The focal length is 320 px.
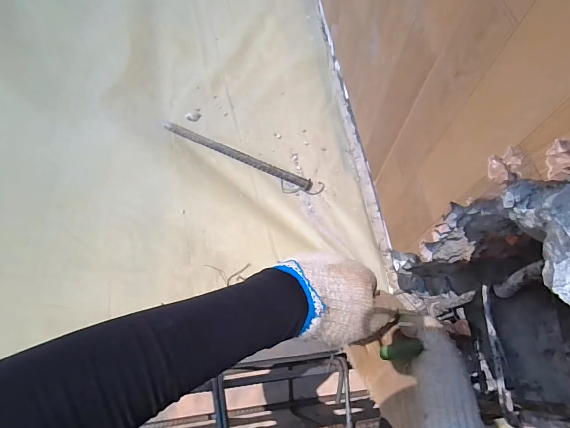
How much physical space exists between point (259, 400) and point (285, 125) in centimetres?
58.5

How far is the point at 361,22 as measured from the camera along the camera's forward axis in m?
0.388

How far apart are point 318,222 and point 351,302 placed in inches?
12.60

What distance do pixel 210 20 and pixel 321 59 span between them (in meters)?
0.309

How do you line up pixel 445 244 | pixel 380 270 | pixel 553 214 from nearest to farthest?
pixel 553 214
pixel 445 244
pixel 380 270

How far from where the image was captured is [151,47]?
798mm

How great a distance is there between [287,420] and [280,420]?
17 millimetres

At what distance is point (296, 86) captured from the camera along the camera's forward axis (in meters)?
0.728

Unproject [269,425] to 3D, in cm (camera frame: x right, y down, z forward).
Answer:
(-3.2, 42.7, 65.6)

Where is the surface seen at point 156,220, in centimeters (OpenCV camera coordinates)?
(-23.7, 1.2, 59.5)

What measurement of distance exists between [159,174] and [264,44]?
409mm

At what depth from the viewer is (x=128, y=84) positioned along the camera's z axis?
2.413 ft

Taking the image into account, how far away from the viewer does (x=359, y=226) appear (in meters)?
0.576

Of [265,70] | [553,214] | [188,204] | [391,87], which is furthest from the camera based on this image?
[265,70]

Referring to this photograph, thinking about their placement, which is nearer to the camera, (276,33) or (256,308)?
(256,308)

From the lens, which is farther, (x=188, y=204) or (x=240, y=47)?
(x=240, y=47)

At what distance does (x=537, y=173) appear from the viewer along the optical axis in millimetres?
167

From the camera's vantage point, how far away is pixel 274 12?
817 millimetres

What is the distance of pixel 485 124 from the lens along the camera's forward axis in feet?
0.661

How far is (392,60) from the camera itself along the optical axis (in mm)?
316

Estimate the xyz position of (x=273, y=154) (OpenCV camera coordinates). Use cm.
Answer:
(-2.4, -12.1, 65.4)

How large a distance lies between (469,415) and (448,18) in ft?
1.043

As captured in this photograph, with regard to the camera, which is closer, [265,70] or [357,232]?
[357,232]
